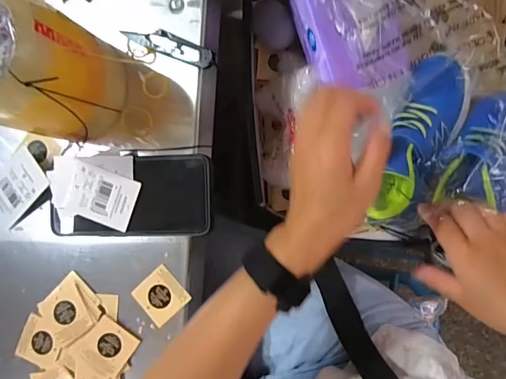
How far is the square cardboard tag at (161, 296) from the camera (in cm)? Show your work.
Opposite edges: (145, 278), (176, 314)
Actual size ≈ 4.6 cm
Size in pixels = √((176 − 145)² + (314 − 278)²) = 48 px
Focal length ≈ 400 px
Depth = focal length × actual size / size in pixels = 400 × 4.6 / 48 = 38.3 cm
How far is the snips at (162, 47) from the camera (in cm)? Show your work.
Opposite edges: (123, 35), (214, 54)
Actual size ≈ 8.8 cm
Size in pixels = √((214 − 123)² + (54 − 35)²) = 93 px
Depth = focal length × actual size / size in pixels = 400 × 8.8 / 93 = 37.8 cm
